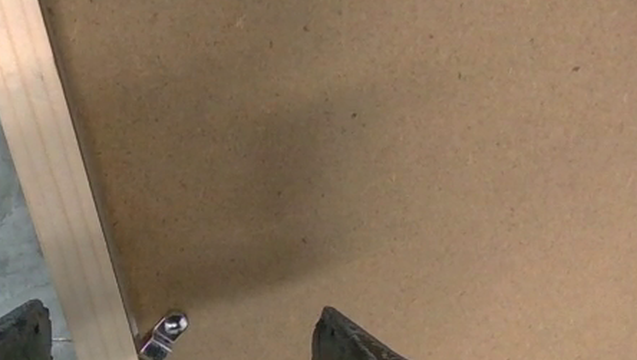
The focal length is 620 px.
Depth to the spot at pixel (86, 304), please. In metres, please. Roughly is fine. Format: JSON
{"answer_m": 0.15}
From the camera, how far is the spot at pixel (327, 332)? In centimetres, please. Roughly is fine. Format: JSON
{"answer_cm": 13}
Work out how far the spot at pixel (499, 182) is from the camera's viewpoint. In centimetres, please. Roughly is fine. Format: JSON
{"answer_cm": 20}
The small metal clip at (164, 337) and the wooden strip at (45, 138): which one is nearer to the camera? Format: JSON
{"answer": "wooden strip"}
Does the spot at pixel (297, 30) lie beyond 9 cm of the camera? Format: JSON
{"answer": true}
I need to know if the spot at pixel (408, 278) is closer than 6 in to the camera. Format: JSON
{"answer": false}
